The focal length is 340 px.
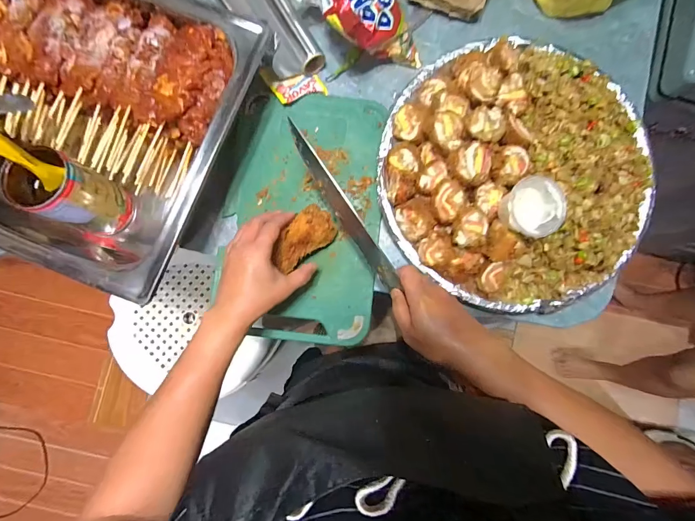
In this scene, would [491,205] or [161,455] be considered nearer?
[161,455]

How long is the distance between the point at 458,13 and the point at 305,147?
0.331 meters

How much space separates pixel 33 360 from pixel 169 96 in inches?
54.17

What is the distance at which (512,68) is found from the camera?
44.9cm

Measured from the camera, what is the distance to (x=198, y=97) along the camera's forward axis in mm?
400

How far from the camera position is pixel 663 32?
0.492 meters

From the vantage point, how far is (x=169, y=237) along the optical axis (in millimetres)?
376

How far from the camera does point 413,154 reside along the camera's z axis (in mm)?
432

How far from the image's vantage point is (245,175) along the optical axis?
47.6 centimetres

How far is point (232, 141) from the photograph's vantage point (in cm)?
48.0

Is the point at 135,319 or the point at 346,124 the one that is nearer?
the point at 346,124

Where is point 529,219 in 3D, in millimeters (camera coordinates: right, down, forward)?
(227, -51, 425)

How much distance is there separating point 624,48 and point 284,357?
103.1 centimetres

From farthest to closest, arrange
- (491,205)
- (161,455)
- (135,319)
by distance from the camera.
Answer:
(135,319) → (491,205) → (161,455)

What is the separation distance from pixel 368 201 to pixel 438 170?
0.101 m

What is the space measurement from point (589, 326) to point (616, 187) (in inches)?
46.56

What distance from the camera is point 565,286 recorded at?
0.451 m

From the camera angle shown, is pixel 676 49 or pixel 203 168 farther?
pixel 676 49

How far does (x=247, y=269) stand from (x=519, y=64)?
1.475 ft

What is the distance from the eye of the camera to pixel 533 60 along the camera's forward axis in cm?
46.5

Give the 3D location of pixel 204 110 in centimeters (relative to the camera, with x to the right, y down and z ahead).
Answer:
(-16.9, -17.7, 40.1)

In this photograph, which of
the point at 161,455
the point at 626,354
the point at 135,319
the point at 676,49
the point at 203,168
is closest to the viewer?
the point at 161,455

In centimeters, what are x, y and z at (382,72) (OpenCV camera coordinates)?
(5.1, -27.2, 49.4)
